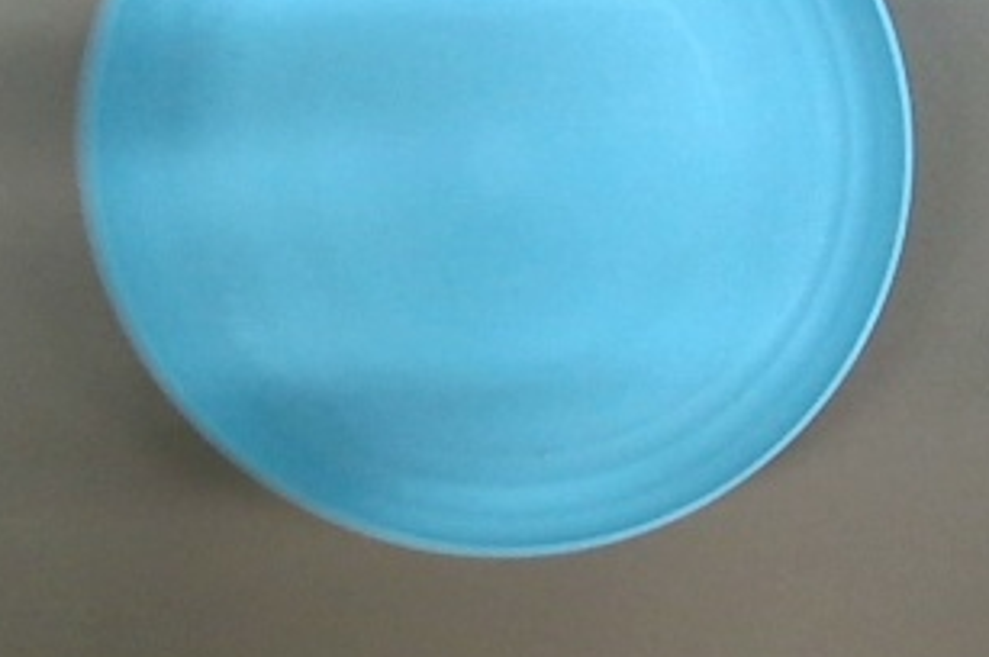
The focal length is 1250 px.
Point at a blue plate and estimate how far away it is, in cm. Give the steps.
Location: (497, 149)
Edges: (82, 144), (910, 144)
Size in pixels = 910 − 82 = 828 px
Real size ≈ 20.8 cm
Depth = focal length × real size / size in pixels = 1250 × 20.8 / 828 = 31.4 cm
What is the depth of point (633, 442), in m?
0.34
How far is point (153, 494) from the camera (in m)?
0.35
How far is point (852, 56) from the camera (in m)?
0.30
